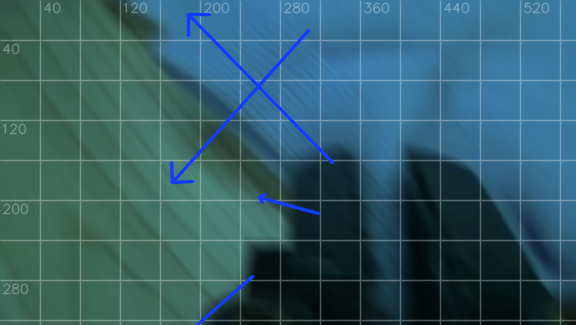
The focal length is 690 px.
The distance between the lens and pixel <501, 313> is 69 mm.
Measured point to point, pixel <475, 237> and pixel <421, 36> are 36 mm apart.
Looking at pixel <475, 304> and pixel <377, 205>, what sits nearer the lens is pixel <475, 304>.
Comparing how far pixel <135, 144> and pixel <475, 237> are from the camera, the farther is pixel <135, 144>.
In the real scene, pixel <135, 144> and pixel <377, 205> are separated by 60 mm, point to point.
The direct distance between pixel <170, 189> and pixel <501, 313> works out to 74 mm.
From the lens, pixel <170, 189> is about 128 mm away.
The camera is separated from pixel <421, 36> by 98 mm.
